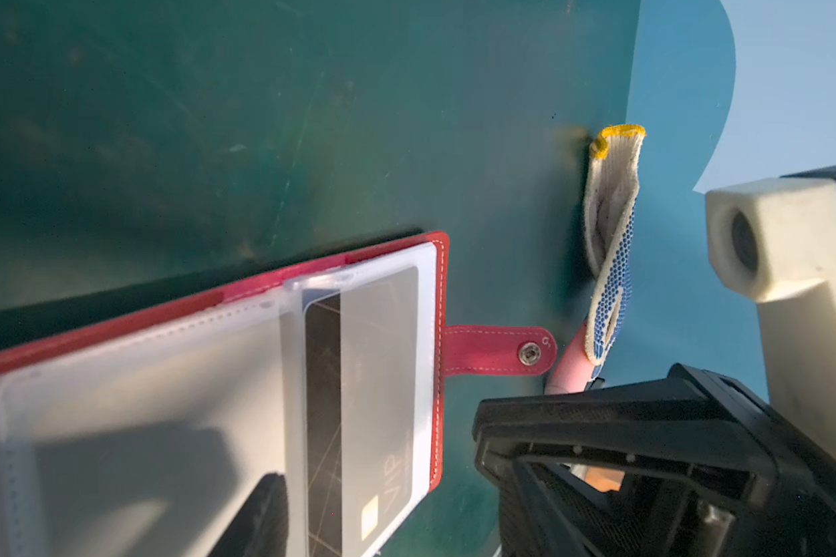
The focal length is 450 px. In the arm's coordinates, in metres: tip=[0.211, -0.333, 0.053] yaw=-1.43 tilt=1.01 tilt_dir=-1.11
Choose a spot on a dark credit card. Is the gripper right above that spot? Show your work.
Dark credit card: at (369, 401)
Spot straight below the gripper: (283, 412)
Gap right in the image ≈ 0.032 m
Gap up in the image ≈ -0.014 m, ignoring height (the point only appears above the landing spot because of the viewpoint)
Image right, in the arm's axes = (cos(yaw), sin(yaw)) = (cos(-1.43), sin(-1.43)) = (0.140, -0.990)
Image up, in the arm's axes = (-sin(yaw), cos(yaw)) = (0.990, 0.140)
Move = gap right · image right + gap up · image up = 0.032 · (0.140, -0.990) + (-0.014) · (0.990, 0.140) = (-0.009, -0.034) m
Target = tip + move = (0.211, -0.333) + (-0.009, -0.034) = (0.202, -0.367) m
Distance to move = √((-0.009)² + (-0.034)²) = 0.035 m
Lined up (within 0.02 m)? 0.035 ≥ 0.02, so no
